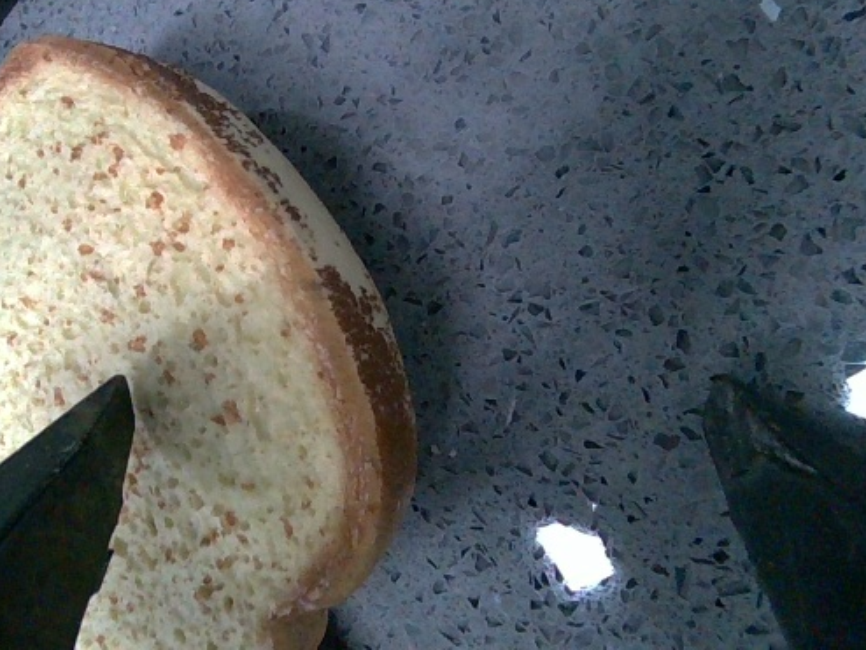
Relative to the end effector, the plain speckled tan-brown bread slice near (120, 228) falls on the left.
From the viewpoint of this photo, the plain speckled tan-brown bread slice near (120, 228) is 10.5 centimeters away.
